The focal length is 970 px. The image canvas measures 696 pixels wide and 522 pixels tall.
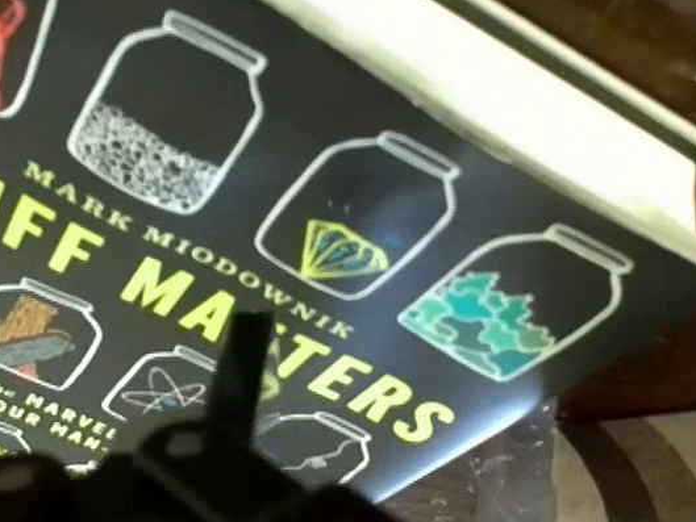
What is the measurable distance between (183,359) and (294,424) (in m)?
0.030

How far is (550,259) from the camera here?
0.522ft

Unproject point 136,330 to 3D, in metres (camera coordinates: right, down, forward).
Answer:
(-0.045, 0.015, 0.207)

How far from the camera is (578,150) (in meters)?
0.151

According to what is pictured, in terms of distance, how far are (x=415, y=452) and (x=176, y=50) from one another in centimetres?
11.3

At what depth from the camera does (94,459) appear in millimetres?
263

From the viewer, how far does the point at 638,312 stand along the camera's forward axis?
6.46 inches

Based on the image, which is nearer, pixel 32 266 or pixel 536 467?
pixel 32 266

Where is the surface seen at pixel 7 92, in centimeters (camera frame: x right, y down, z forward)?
(-5.6, -2.8, 15.9)

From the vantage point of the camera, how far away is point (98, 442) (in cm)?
25.4

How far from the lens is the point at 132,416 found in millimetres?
237

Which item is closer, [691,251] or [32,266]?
[691,251]

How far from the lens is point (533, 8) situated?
159 millimetres

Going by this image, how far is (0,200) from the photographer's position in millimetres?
183

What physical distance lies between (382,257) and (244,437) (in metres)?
0.053

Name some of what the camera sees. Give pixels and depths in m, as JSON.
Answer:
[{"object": "black book", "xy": [195, 183], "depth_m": 0.166}]

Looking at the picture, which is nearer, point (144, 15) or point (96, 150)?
point (144, 15)

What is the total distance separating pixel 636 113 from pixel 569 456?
10.2 centimetres
